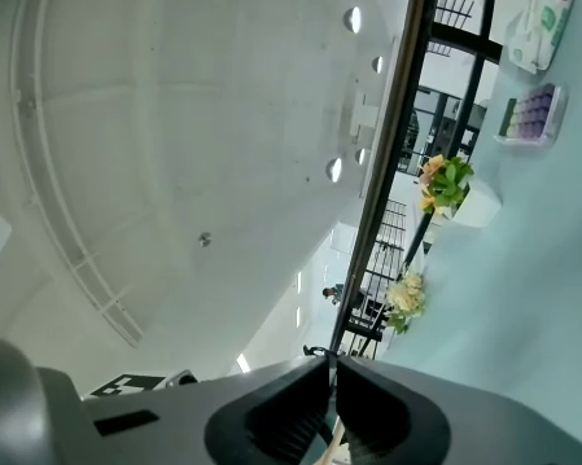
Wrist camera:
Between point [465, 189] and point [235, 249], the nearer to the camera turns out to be point [465, 189].
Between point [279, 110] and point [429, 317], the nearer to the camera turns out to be point [429, 317].
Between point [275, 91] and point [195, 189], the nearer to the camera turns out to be point [195, 189].
